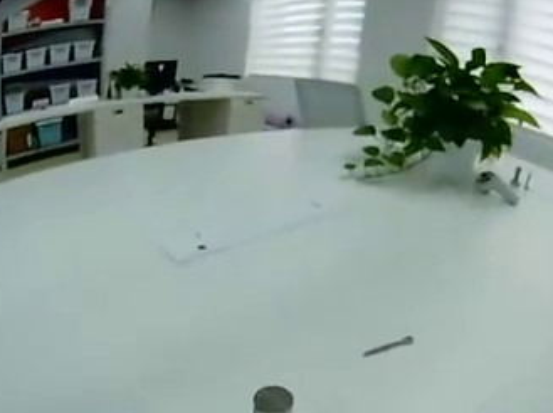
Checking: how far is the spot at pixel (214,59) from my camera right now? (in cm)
458.7
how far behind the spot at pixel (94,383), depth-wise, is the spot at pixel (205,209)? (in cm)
32.0
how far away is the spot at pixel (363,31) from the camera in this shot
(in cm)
280.0
